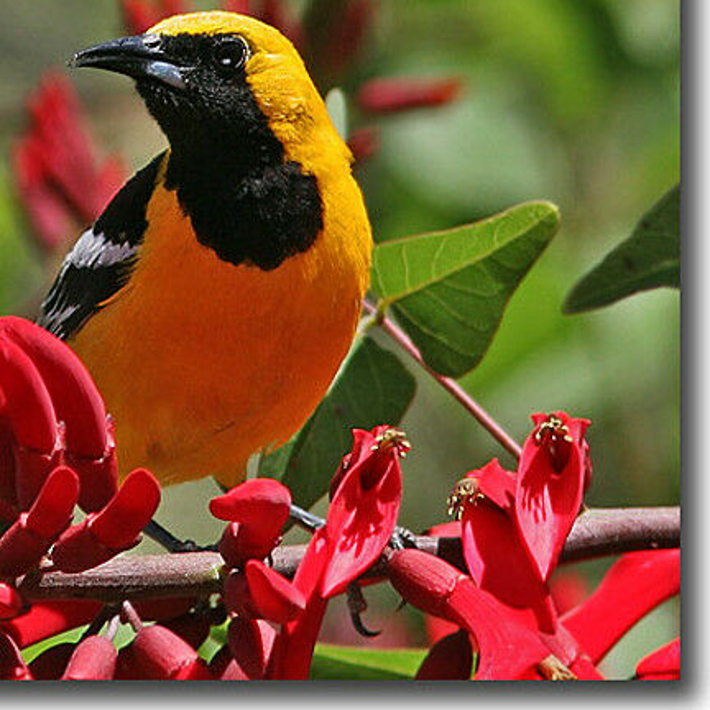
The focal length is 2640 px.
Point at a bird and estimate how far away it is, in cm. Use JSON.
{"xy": [217, 252], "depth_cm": 54.2}
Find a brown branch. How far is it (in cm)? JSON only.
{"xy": [53, 582], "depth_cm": 46.6}
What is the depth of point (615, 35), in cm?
74.9
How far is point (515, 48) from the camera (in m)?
0.789
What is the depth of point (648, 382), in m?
0.694
